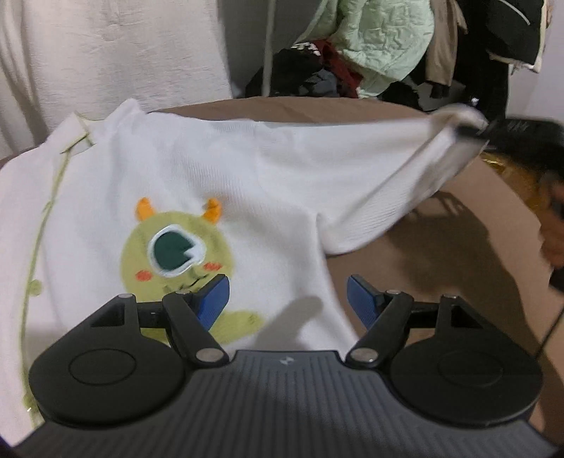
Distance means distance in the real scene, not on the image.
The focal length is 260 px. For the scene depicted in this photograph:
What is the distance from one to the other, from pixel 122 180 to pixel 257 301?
17.5cm

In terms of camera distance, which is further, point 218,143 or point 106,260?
point 218,143

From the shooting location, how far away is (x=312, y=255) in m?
0.184

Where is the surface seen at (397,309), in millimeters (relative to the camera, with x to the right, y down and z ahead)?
(40, 29, 85)

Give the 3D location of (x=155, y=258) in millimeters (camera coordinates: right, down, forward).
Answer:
(-93, 20, 169)

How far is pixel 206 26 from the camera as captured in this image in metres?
0.444

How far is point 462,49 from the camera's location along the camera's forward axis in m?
0.741

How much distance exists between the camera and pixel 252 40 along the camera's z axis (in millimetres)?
600

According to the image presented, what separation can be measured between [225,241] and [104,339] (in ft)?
0.433

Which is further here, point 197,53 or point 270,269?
point 197,53

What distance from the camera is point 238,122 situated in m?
0.289

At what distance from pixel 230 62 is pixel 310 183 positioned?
0.609 m

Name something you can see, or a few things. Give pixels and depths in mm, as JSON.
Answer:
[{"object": "large cream garment", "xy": [116, 53], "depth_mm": 368}, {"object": "brown table", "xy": [458, 253], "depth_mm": 221}, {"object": "pale green quilted jacket", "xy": [384, 39], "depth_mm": 631}, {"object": "white knit cardigan", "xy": [197, 169], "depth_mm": 231}]

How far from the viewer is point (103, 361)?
0.051 metres

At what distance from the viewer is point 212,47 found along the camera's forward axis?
19.21 inches

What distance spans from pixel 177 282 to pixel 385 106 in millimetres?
492

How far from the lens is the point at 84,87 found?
366mm

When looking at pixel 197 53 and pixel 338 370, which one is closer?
pixel 338 370
